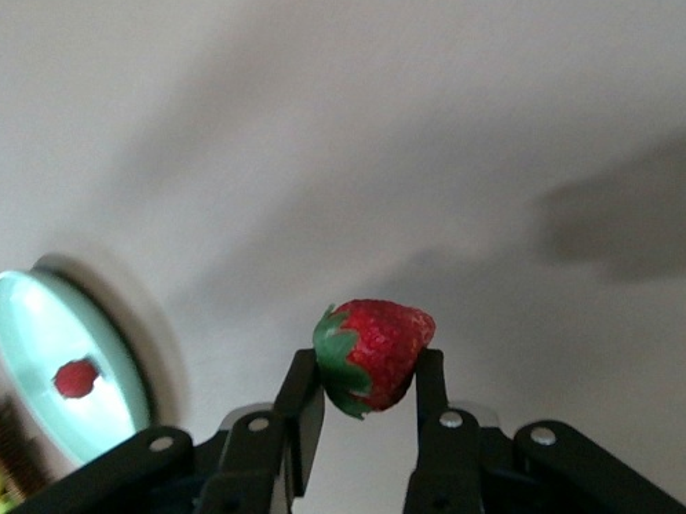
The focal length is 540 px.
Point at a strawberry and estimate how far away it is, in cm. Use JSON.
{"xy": [368, 342], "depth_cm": 14.0}
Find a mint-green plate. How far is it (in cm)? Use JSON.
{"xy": [47, 324], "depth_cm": 44.3}
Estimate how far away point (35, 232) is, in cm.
41.7
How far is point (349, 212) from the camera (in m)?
0.250
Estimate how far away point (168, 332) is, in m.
0.367
